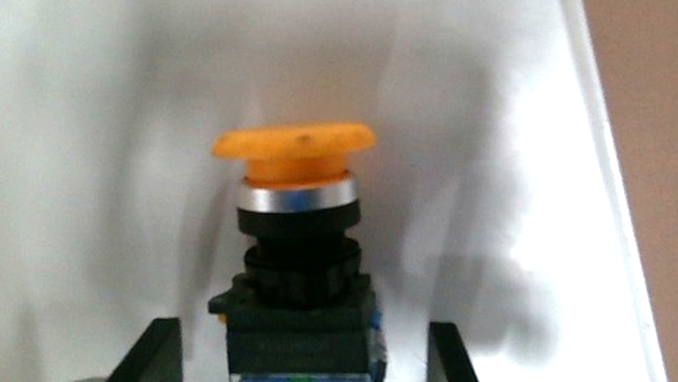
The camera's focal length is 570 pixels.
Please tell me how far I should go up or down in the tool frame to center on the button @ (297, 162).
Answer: up: 58 millimetres
